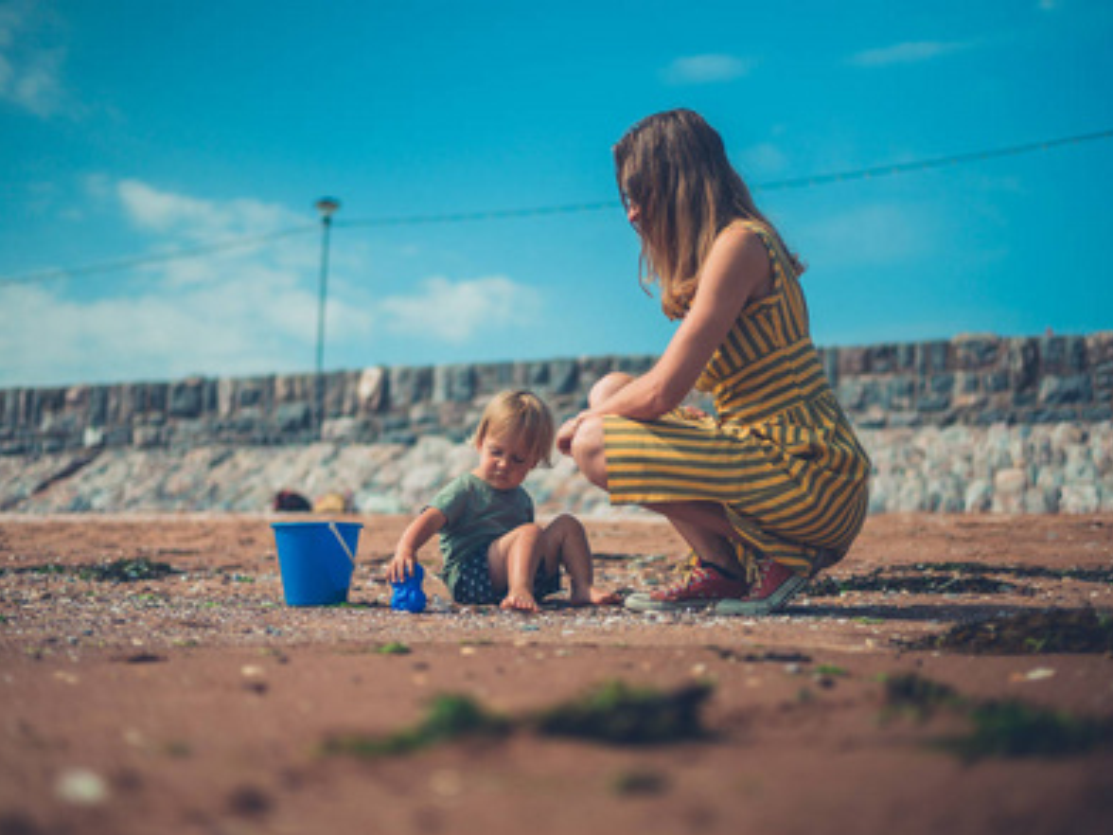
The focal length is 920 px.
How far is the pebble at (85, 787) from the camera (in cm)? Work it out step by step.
Edge pixels: (55, 787), (109, 787)
Actual size ≈ 7.4 cm
Apparent size = 109 − 55 = 54 px
Depth = focal length × actual size ÷ apparent size = 920 × 7.4 ÷ 54 = 126.1 cm
